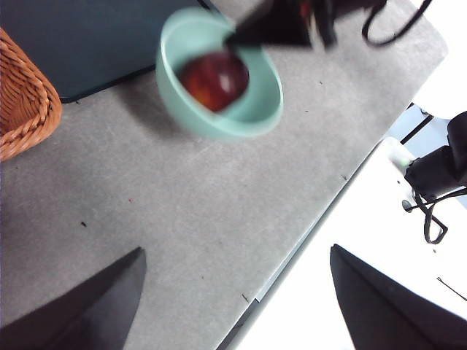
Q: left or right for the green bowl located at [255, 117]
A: right
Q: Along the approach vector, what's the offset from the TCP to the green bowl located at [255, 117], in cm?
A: 23.7
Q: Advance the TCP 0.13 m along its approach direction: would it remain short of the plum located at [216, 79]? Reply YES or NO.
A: YES
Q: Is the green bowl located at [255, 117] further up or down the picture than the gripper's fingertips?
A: up
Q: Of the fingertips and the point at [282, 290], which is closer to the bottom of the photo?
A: the point at [282, 290]
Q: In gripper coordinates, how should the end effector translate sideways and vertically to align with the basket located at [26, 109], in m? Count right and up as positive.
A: [-0.163, 0.029]
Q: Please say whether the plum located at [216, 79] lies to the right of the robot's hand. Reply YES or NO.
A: NO
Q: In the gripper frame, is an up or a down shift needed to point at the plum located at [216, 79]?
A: up
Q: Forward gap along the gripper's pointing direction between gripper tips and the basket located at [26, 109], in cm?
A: 15.0
